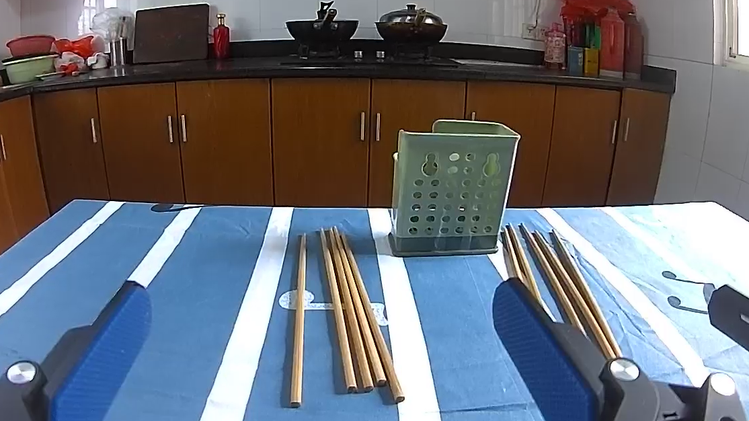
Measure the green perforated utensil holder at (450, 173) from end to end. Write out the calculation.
Physical span ≈ 15.7 cm
Opposite edges: (451, 253), (458, 120)
Apparent span = sqrt((458 - 451)^2 + (253 - 120)^2) = 133 px
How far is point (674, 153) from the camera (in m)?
1.501
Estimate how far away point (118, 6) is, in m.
1.996
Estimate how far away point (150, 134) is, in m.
1.608
